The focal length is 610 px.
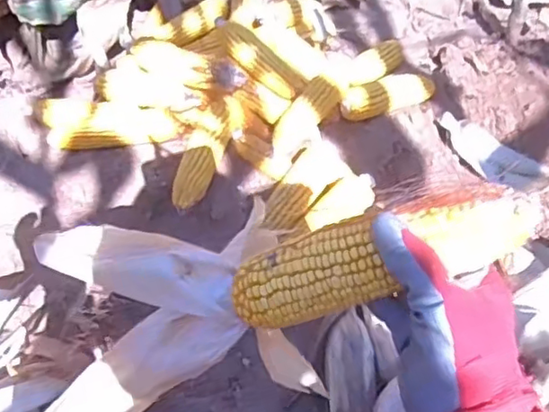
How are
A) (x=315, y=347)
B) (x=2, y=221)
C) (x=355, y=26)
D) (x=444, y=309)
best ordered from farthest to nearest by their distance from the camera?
(x=355, y=26), (x=2, y=221), (x=315, y=347), (x=444, y=309)

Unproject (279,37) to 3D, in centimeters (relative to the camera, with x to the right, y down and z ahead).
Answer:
(1.0, -30.3, 108.9)

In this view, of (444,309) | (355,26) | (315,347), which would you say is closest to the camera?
(444,309)

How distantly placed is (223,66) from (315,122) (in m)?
0.16

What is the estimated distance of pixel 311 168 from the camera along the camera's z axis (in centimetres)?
89.4

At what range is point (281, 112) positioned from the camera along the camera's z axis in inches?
37.23

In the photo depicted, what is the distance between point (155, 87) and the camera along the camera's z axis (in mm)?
985

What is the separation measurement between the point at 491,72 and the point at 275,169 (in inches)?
18.87

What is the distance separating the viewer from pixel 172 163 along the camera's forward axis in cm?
90.4

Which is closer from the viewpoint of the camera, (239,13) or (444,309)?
(444,309)

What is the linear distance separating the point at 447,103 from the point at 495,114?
88 mm

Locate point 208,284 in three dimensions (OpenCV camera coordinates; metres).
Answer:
(-0.045, 0.053, 0.412)

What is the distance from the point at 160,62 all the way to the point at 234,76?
0.16m

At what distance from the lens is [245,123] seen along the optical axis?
96.1 cm

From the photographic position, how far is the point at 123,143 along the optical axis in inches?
37.34

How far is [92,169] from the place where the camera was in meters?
0.89

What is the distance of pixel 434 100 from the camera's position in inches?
40.77

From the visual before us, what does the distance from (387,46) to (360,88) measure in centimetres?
25.2

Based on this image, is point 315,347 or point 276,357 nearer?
point 276,357

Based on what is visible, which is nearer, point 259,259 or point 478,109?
point 259,259

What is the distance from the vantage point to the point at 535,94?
3.418 ft

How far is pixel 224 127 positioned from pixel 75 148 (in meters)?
0.23

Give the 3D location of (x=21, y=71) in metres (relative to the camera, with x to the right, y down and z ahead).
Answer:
(-0.486, -0.257, 1.158)
